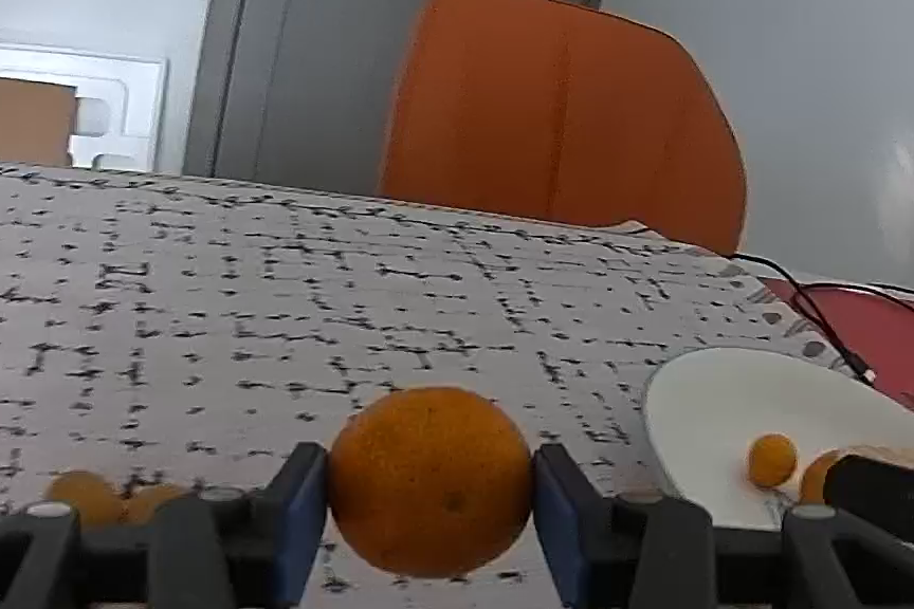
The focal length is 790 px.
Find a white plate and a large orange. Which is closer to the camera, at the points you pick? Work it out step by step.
White plate: pixel (715, 401), depth ≈ 36.3 cm
Large orange: pixel (427, 467), depth ≈ 12.9 cm
Depths: 12.9 < 36.3
Closer: large orange
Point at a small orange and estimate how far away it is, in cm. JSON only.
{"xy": [773, 458], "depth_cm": 33.1}
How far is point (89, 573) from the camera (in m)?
0.09
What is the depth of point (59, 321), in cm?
32.4
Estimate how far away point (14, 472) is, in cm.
23.5
